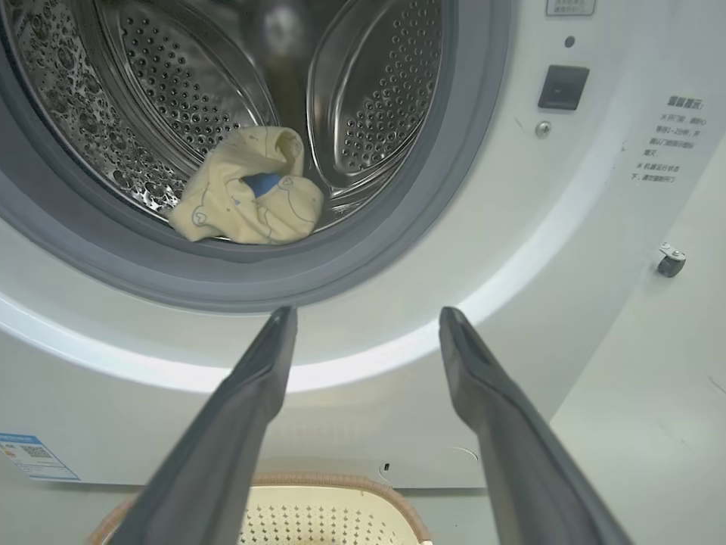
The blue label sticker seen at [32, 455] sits 0.382 m from the camera.
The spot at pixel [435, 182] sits 0.221 m from the camera.
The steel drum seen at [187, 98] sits 0.513 m from the camera.
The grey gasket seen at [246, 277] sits 0.277 m from the camera.
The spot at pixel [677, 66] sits 0.171 m from the camera.
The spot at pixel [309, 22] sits 0.447 m from the camera.
